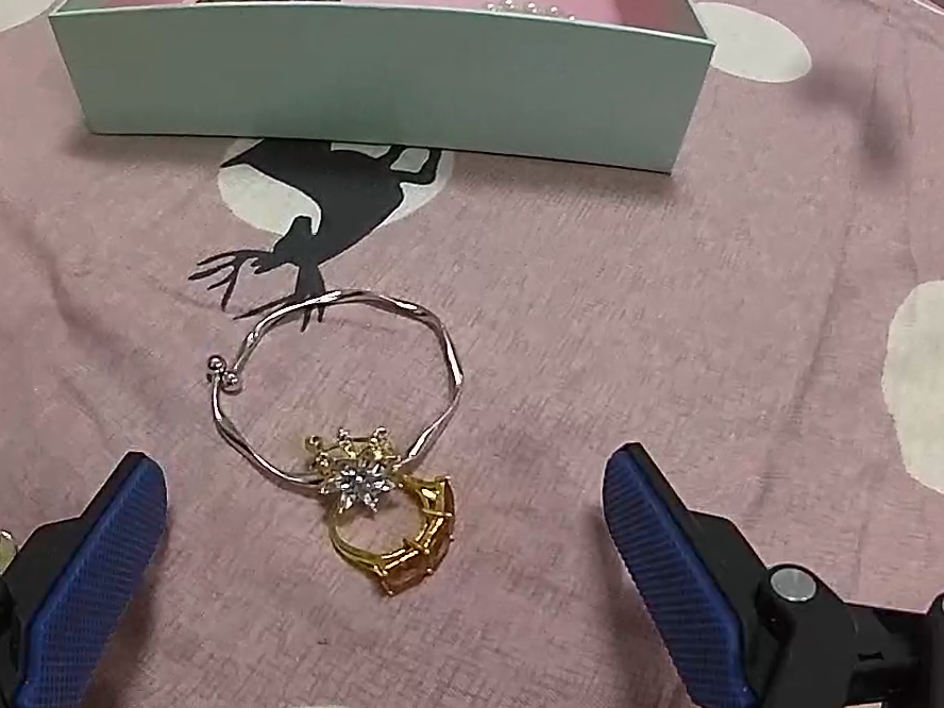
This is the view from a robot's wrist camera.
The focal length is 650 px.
<question>Is the width of the gold charm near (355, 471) small enough for fingers that open to 4 centimetres? Write 1 for yes and 0 for no.</question>
<answer>1</answer>
<question>Tell me the move, in the camera's own directions (left/right, up/down, forward/back), that brings the gold charm near (355, 471) to where the box near (415, 63) is.</question>
<answer>1.4 centimetres to the right / 9.8 centimetres up / 5.0 centimetres forward</answer>
